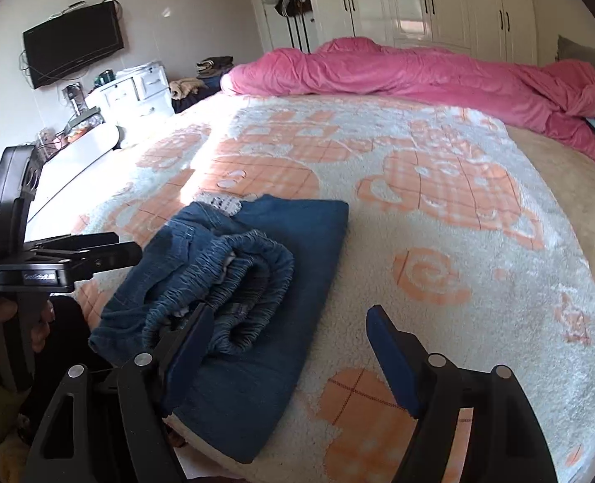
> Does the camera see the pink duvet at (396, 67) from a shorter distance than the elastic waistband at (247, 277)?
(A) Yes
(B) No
B
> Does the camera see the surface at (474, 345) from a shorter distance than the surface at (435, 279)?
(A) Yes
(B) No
A
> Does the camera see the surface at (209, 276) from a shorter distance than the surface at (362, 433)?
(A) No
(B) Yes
A
